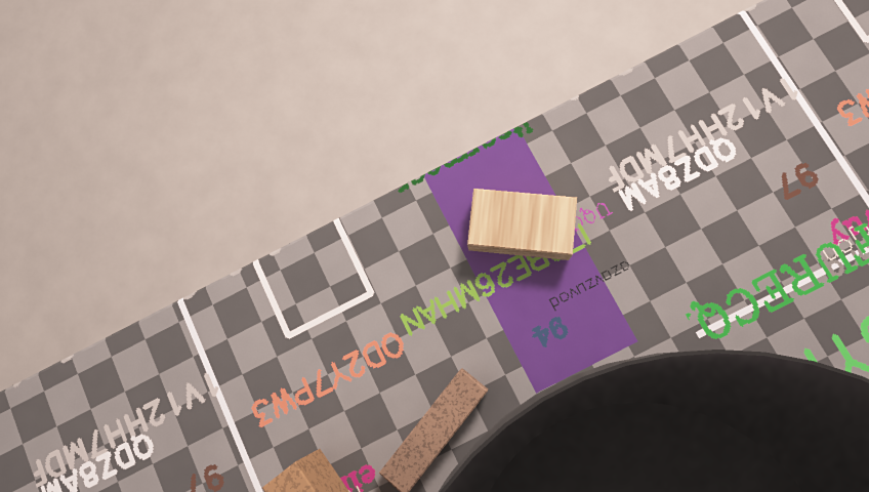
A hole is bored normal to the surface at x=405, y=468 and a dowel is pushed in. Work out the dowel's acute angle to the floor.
90 degrees
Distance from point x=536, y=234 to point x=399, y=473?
153 millimetres
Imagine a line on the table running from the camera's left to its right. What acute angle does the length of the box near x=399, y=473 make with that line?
51 degrees
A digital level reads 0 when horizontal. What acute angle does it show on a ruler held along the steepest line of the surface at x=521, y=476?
0 degrees
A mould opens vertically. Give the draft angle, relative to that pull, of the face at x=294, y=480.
90 degrees
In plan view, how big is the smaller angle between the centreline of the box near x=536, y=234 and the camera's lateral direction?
7 degrees
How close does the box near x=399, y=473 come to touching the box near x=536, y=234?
70 millimetres
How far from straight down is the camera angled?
11 degrees
